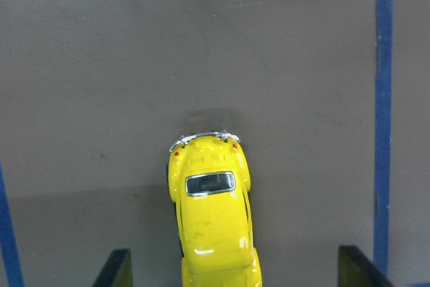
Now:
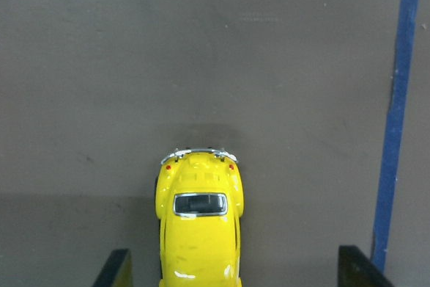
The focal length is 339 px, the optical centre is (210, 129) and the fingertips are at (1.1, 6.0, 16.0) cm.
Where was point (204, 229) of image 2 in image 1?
[216, 205]
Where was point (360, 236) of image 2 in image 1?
[363, 197]
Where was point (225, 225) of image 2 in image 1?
[235, 200]
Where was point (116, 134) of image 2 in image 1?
[125, 129]
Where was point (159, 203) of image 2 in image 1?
[172, 188]
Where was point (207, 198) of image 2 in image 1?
[216, 177]
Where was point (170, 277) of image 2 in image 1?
[190, 252]
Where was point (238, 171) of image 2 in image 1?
[241, 149]
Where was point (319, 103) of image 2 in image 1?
[310, 77]
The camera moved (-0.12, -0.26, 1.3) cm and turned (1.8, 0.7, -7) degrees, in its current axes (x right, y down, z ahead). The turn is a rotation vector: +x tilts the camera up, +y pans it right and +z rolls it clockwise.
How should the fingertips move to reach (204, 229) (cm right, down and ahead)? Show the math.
Same point in image 1: (216, 205)
Lens distortion: small
With the camera's turn undone = (216, 205) rotated by (-1.8, -0.7, 7) degrees = (202, 216)
Shift in y = 216 - 229 = -13 px
Pixels from centre = 216 - 129 = 87 px
Depth = (focal length × move down - pixels from centre × move ahead) / shift = (339 × (-0.26) - 87 × 1.3) / (-13) = (-88.14 - 113.1) / (-13) = -201.24 / (-13) = 15.5 cm
Right of the camera = (x - centre x) × depth / focal length = (204 - 210) × 15.5 / 339 = -0.3 cm
Down from the camera = (y - centre y) × depth / focal length = (229 - 129) × 15.5 / 339 = 4.6 cm
Offset = (right, down, depth) - fingertips = (-0.3, 4.6, 15.5) - (1.1, 6.0, 16.0) = (-1.4, -1.4, -0.5) cm
If I closed now, would that point be between the fingertips? maybe
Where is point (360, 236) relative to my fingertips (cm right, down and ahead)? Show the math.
Same point in image 1: (363, 197)
Lens distortion: small
With the camera's turn undone = (363, 197) rotated by (-1.8, -0.7, 7) degrees = (349, 226)
Shift in x = 349 - 360 = -11 px
Pixels from centre = 349 - 210 = 139 px
Depth = (focal length × move right - pixels from centre × move ahead) / shift = (339 × (-0.12) - 139 × 1.3) / (-11) = (-40.68 - 180.7) / (-11) = -221.38 / (-11) = 20.1 cm
Right of the camera = (x - centre x) × depth / focal length = (360 - 210) × 20.1 / 339 = 8.9 cm
Down from the camera = (y - centre y) × depth / focal length = (236 - 129) × 20.1 / 339 = 6.3 cm
Offset = (right, down, depth) - fingertips = (8.9, 6.3, 20.1) - (1.1, 6.0, 16.0) = (7.8, 0.3, 4.1) cm
If I closed now, would that point be between the fingertips? no
